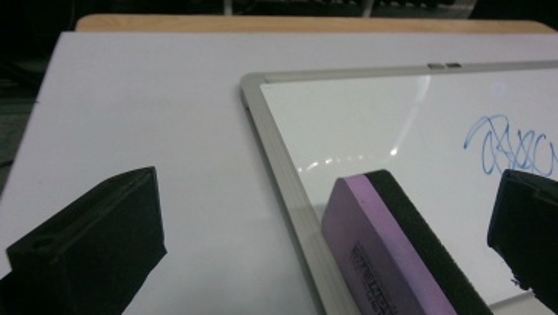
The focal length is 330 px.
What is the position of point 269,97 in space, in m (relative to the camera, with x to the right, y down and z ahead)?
(-0.008, -0.053, 0.301)

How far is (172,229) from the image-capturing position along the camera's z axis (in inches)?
7.95

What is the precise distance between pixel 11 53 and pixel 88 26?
107.6 centimetres

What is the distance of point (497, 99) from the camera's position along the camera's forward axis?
13.51 inches

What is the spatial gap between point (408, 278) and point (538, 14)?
1.20 metres

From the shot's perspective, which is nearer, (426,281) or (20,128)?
(426,281)

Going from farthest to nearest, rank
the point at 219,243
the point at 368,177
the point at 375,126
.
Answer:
the point at 375,126 → the point at 219,243 → the point at 368,177

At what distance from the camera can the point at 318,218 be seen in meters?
0.21

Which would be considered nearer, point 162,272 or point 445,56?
point 162,272

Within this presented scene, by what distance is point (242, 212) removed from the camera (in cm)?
21.4

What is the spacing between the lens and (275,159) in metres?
0.24

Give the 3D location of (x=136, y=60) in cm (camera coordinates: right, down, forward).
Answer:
(-14.0, -9.5, 33.5)

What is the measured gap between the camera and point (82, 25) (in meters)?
0.43

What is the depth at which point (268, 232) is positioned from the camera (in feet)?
0.68

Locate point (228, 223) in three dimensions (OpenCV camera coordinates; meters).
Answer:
(-0.031, 0.041, 0.208)

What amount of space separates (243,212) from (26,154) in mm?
157

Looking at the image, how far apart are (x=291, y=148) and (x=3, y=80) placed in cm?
144.4

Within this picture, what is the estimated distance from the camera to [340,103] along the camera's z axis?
1.000ft

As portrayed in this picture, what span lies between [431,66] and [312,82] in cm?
14.9

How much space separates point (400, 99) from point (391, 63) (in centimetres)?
8.3

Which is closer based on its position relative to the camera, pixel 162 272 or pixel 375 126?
pixel 162 272

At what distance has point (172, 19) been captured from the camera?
1.505ft

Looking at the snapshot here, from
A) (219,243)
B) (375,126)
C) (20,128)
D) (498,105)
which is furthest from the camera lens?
(20,128)
